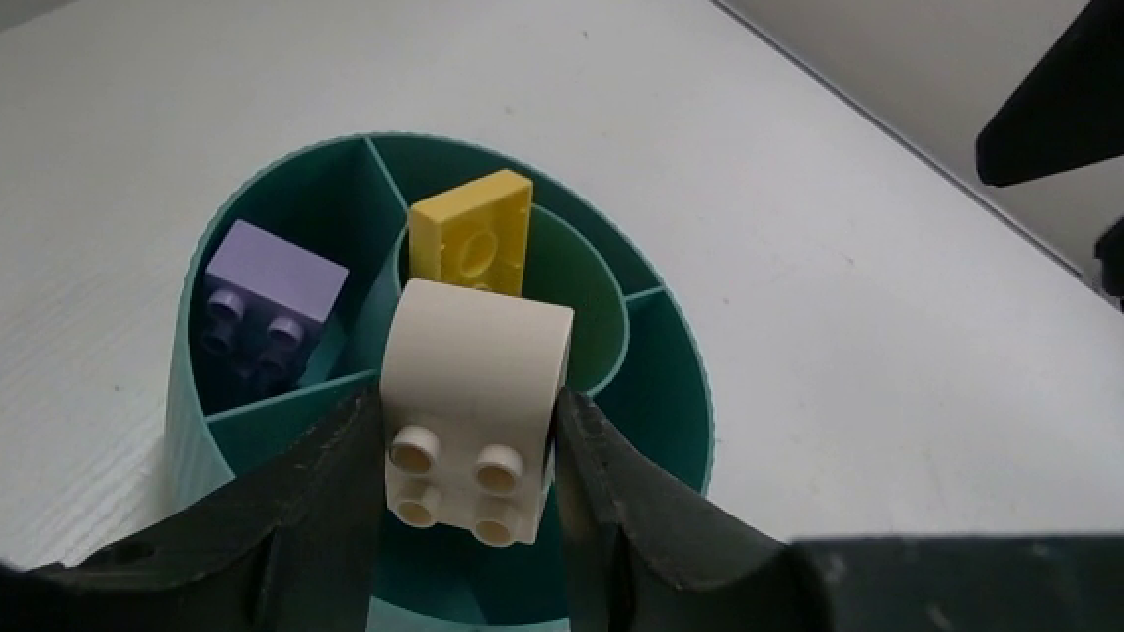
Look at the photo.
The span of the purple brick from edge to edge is 3.1cm.
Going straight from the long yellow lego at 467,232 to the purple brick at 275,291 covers 5.1cm.
